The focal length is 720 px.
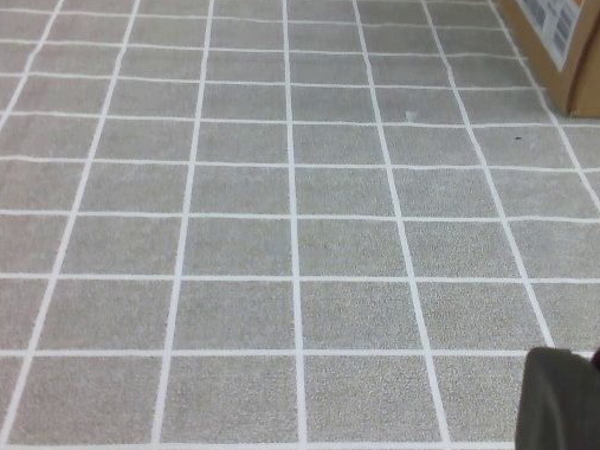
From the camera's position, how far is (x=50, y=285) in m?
0.287

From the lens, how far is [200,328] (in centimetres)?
27.4

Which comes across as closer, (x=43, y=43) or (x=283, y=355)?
(x=283, y=355)

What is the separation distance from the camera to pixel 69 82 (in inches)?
15.93

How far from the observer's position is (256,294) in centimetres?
28.9

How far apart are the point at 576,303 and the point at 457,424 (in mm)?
84

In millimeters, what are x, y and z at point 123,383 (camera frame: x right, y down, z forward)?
(-62, 56, 253)

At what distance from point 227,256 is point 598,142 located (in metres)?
0.213

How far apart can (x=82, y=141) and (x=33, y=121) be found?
3.2 cm

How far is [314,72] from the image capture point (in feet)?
1.400

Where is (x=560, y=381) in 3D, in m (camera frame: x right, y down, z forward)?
(0.034, 0.021, 0.094)

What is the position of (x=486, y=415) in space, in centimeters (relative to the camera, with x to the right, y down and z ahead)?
(6.6, 6.7, 25.0)

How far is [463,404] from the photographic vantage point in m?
0.253

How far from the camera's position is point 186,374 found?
257 millimetres

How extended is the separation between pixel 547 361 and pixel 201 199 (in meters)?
0.250

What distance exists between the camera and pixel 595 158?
0.374 meters

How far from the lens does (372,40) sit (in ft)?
1.516

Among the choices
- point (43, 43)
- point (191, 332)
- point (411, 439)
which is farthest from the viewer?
point (43, 43)

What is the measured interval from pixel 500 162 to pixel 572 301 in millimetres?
96

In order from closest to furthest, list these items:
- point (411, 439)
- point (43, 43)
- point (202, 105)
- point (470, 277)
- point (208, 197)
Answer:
point (411, 439)
point (470, 277)
point (208, 197)
point (202, 105)
point (43, 43)

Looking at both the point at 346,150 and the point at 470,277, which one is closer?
the point at 470,277

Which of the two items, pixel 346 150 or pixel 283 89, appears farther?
pixel 283 89

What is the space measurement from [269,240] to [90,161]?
0.335ft
